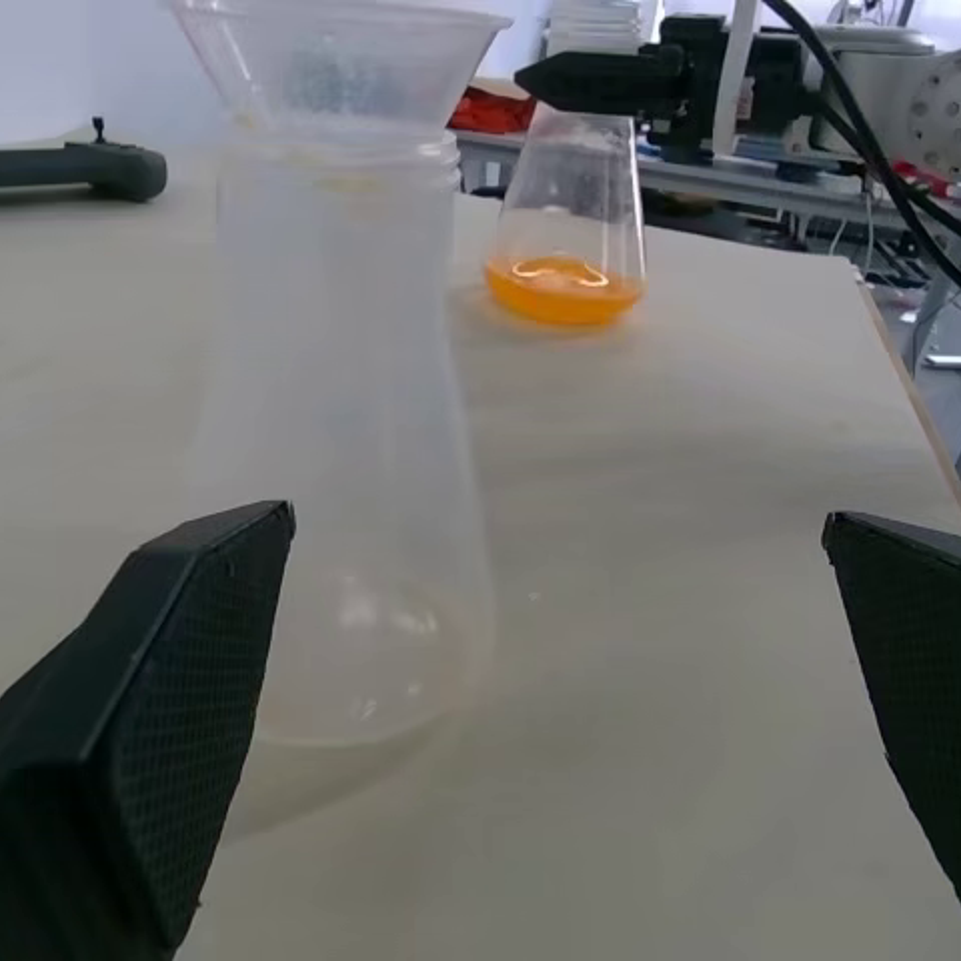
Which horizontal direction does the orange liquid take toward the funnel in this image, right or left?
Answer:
left
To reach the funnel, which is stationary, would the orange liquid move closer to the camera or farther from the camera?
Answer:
closer
